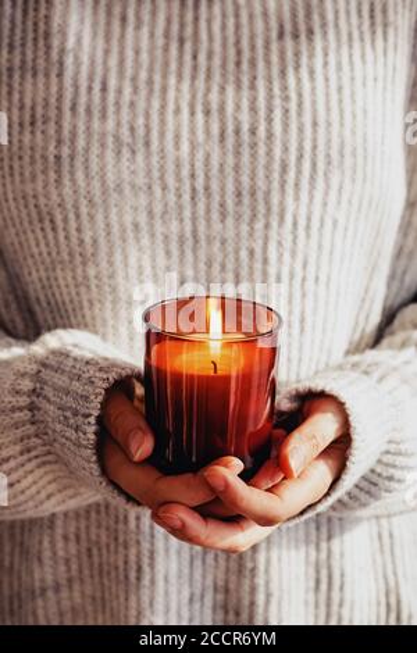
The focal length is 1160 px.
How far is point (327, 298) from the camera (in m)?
0.813
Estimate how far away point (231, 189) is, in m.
0.785
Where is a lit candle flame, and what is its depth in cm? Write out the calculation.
Position in the image: (214, 325)
Endpoints: (214, 298), (216, 353)
Span in pixels = sqrt((216 - 214)^2 + (353 - 298)^2) = 55 px
Actual span ≈ 2.9 cm
Depth = focal length * actual span / span in pixels = 1160 * 2.9 / 55 = 61.2 cm
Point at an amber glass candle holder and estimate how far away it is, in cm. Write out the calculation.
Position in the image: (210, 381)
Endpoints: (203, 466), (213, 298)
Span in pixels = sqrt((213 - 203)^2 + (466 - 298)^2) = 168 px
Actual span ≈ 9.1 cm
Depth = focal length * actual span / span in pixels = 1160 * 9.1 / 168 = 62.8 cm
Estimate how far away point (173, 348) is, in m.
0.604
